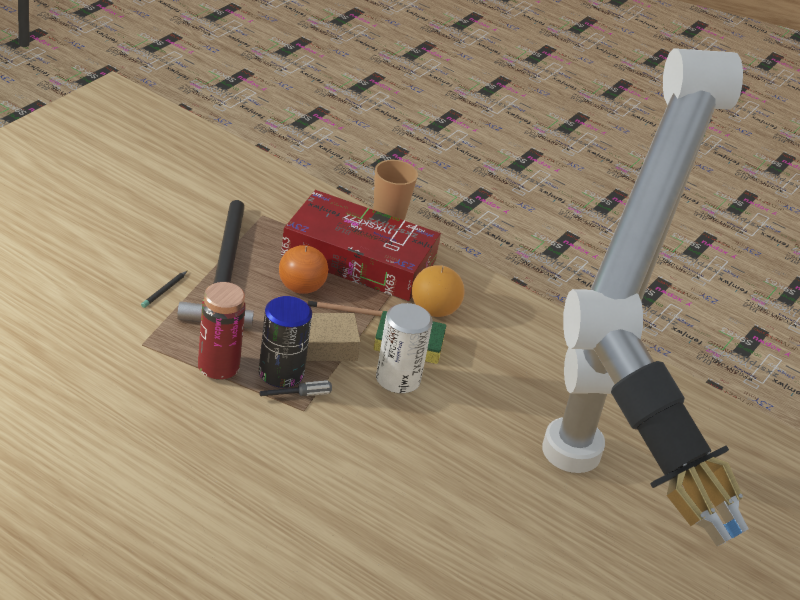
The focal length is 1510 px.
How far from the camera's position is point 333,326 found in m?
2.22

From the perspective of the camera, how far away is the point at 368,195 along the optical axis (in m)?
3.69

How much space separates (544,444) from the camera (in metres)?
2.12

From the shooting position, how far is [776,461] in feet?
7.18

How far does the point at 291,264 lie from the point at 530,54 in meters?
2.23

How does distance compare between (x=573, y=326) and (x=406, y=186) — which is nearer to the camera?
(x=573, y=326)

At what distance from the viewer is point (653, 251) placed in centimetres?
164.4

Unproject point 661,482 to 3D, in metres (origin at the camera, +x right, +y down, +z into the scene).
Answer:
(0.270, 0.189, 1.564)

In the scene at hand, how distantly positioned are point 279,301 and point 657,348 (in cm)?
147.8

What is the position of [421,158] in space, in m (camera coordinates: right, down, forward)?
(0.055, -0.360, 3.853)

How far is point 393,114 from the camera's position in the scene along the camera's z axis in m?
4.00

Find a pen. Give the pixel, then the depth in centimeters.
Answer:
(345, 308), 230.8 centimeters

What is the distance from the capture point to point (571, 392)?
79.96 inches

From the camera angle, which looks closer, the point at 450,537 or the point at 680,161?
the point at 680,161

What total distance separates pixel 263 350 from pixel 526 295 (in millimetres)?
487

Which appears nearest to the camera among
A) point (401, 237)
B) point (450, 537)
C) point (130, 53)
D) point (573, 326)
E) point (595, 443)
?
point (573, 326)

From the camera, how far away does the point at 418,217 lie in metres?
3.65

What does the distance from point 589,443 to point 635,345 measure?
519mm
